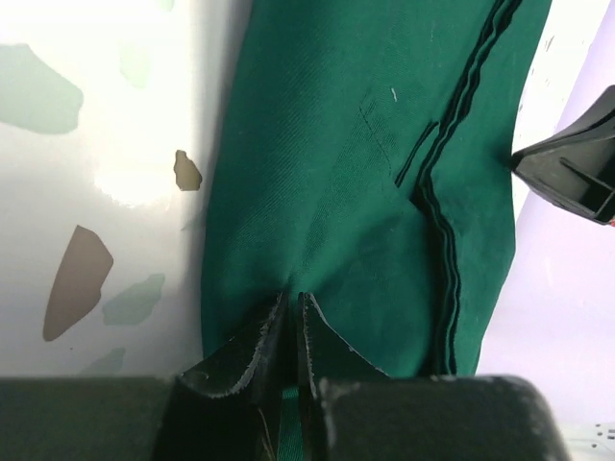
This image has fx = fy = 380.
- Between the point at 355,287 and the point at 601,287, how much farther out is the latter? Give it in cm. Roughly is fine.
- 54 centimetres.
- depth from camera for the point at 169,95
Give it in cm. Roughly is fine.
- 8 centimetres.
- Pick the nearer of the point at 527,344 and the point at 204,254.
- The point at 204,254.
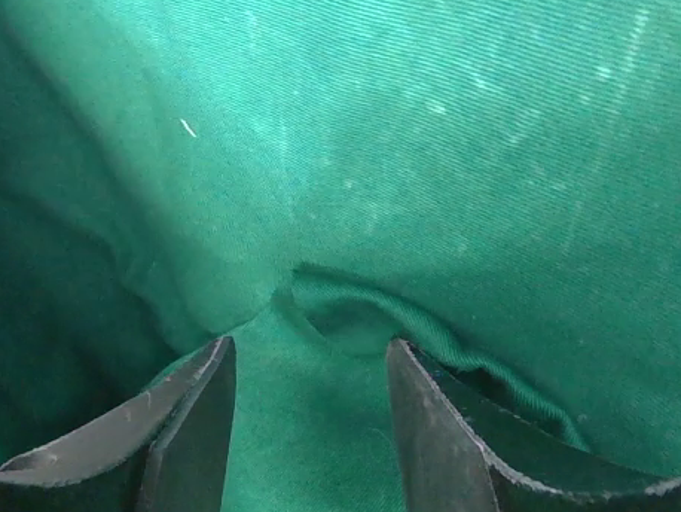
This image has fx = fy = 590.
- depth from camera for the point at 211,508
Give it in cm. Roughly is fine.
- 11 centimetres.
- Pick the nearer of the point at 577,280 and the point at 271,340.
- The point at 577,280.
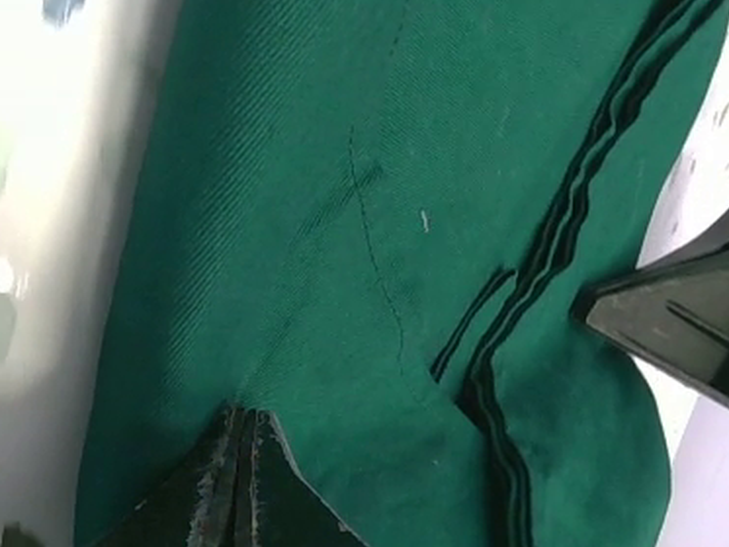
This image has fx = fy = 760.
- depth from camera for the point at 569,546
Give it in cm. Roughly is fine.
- 27 centimetres.
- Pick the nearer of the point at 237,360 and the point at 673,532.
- The point at 237,360.
